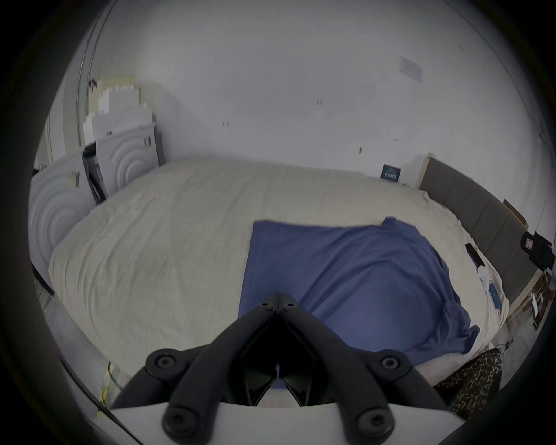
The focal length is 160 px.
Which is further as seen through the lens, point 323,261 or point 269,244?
point 269,244

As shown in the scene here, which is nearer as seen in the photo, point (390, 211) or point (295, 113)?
point (390, 211)

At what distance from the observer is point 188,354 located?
0.051 m

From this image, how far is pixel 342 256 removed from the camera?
392 millimetres

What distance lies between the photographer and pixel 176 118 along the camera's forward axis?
968 millimetres

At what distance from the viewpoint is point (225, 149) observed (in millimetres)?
1111

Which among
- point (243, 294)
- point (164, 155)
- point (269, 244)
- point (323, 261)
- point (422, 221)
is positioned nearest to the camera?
point (243, 294)

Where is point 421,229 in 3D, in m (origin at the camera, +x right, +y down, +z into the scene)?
(0.612, 0.029, 0.531)

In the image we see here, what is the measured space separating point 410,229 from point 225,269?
2.121 feet

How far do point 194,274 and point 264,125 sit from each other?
1.036 meters

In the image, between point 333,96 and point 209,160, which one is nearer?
point 333,96

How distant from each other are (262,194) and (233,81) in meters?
0.905

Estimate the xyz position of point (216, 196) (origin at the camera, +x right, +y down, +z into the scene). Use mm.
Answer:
(-238, -101, 599)

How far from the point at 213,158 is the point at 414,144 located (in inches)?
61.41

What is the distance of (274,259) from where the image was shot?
37.8 centimetres

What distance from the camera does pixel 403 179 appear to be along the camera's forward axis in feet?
3.525

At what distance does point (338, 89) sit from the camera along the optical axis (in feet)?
2.619

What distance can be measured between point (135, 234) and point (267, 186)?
1.807 ft

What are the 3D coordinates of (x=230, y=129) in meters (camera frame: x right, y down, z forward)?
(-0.343, -0.668, 1.026)

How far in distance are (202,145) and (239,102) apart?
437 millimetres

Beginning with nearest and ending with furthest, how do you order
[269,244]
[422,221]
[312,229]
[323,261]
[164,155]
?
[323,261]
[269,244]
[312,229]
[422,221]
[164,155]

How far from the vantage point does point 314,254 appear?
396 millimetres

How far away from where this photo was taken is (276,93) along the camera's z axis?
2.818 feet
